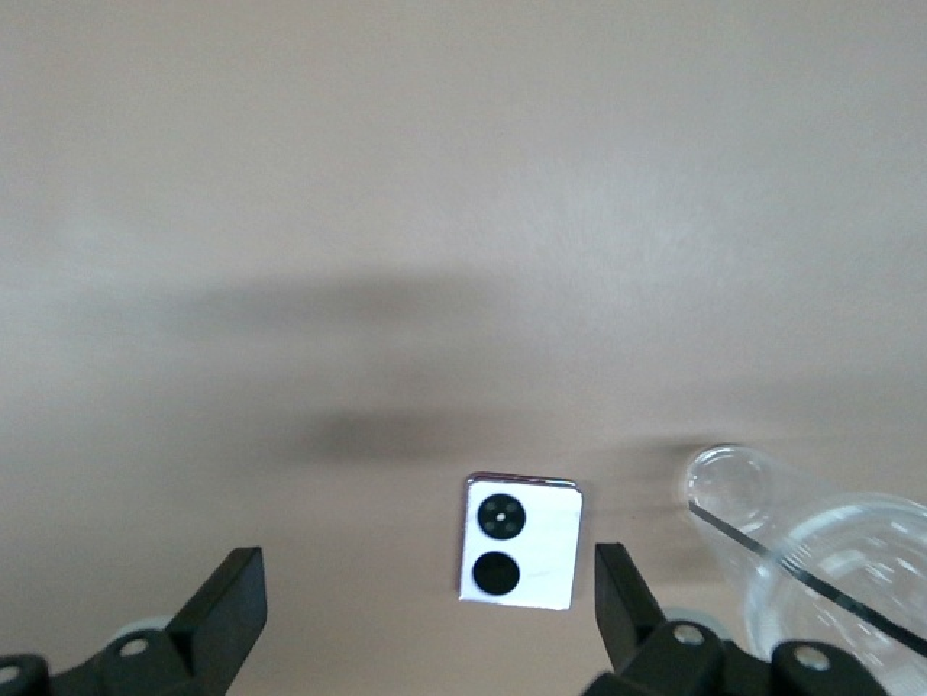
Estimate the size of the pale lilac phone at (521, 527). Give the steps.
Actual size ≈ 8.9 cm
Edges: (515, 606), (526, 476)
Size in pixels = √((526 − 515)² + (606 − 476)²) = 130 px
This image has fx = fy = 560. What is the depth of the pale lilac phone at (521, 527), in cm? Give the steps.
Depth = focal length × actual size / size in pixels = 560 × 8.9 / 130 = 38.3 cm
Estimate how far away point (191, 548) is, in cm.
38.4
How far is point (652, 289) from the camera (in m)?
0.347
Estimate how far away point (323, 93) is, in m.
0.341
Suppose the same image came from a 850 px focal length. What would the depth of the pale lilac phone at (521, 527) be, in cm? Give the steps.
Depth = focal length × actual size / size in pixels = 850 × 8.9 / 130 = 58.2 cm
